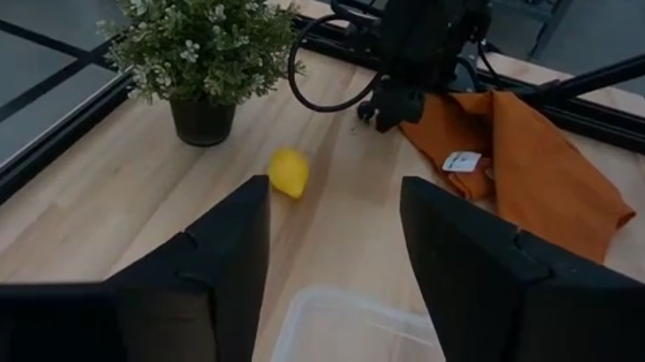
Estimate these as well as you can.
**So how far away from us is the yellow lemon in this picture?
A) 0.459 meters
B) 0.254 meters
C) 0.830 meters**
A

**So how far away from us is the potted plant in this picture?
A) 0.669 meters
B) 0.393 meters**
B

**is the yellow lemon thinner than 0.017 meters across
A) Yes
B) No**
B

